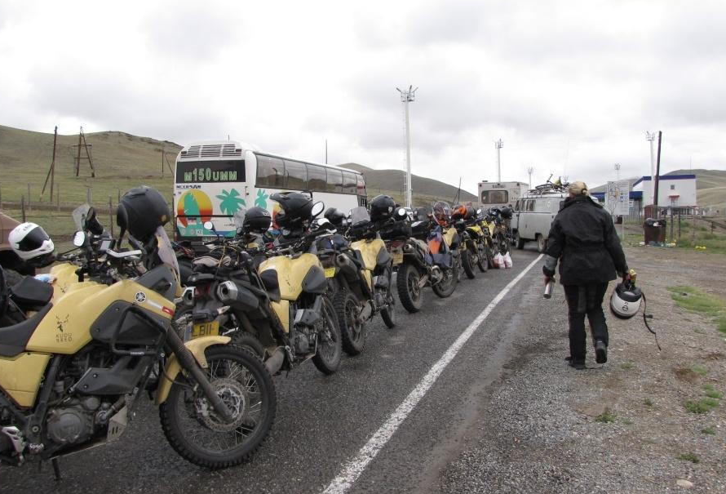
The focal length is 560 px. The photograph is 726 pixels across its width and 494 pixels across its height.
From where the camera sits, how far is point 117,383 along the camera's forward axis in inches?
113

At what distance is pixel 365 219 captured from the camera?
22.7 feet

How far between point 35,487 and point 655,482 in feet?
11.8

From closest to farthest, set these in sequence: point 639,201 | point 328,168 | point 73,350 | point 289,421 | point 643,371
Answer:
point 73,350 → point 289,421 → point 643,371 → point 328,168 → point 639,201

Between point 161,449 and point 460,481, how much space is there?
2.00 meters

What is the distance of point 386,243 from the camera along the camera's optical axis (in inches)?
309

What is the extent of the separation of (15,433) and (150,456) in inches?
46.1

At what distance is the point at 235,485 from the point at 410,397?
5.83ft

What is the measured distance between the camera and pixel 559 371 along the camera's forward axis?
17.3 feet

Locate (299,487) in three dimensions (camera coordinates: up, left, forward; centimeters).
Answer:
(-138, 36, 320)

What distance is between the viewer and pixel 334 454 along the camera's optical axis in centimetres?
361

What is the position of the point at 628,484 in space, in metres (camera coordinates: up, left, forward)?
(-1.36, -1.52, 3.20)

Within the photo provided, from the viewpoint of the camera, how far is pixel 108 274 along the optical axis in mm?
3053

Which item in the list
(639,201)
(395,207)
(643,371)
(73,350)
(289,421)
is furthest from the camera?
(639,201)

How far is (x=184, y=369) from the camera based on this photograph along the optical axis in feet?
10.5

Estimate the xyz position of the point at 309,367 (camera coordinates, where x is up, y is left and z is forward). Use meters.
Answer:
(-1.20, 0.53, 5.56)

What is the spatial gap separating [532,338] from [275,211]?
10.9 feet

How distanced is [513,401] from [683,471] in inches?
53.6

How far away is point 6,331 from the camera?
2.72m

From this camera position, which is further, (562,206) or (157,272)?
(562,206)

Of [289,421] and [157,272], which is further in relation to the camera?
[289,421]

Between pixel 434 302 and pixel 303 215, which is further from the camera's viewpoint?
pixel 434 302

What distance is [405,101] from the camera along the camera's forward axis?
51385 mm
